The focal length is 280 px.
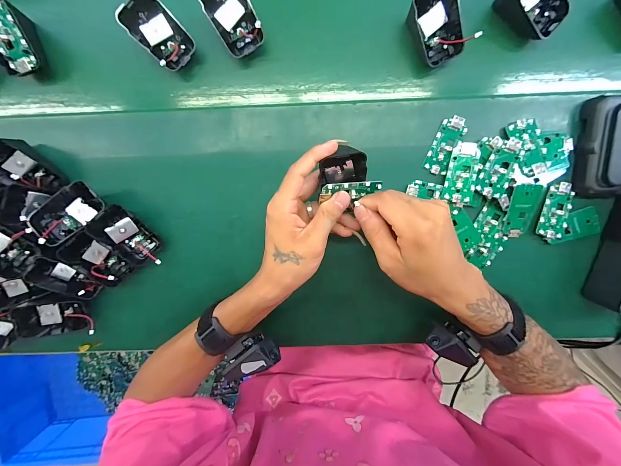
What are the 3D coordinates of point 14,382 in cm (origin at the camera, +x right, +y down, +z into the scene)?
(-75.4, 38.1, 71.1)

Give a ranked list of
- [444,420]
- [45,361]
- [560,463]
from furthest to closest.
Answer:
[45,361] → [444,420] → [560,463]

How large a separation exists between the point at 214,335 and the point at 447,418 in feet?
1.076

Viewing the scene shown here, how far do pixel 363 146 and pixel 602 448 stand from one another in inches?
13.78

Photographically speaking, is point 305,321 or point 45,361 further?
point 45,361

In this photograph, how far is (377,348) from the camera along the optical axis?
0.437 m

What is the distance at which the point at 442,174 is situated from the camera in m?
0.322

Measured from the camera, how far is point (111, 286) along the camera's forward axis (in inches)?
13.29

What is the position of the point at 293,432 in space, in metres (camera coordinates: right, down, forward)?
(-0.020, 0.242, 0.340)

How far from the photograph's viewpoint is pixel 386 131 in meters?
0.318

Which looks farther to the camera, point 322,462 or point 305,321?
point 305,321

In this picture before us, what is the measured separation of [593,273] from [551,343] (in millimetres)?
116

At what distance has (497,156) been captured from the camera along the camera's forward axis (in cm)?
31.0

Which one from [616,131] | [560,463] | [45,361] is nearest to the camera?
[560,463]

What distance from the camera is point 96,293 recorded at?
34.4 centimetres

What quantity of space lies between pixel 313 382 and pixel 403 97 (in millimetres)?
403

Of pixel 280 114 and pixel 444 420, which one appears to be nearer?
pixel 280 114

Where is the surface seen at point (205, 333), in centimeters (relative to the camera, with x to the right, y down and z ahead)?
(-10.9, 10.4, 29.1)

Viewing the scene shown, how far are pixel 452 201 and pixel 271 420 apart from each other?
1.189 feet

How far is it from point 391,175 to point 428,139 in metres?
0.057

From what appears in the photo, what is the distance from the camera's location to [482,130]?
313mm

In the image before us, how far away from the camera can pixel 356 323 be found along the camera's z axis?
1.208ft

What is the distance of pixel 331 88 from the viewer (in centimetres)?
32.3
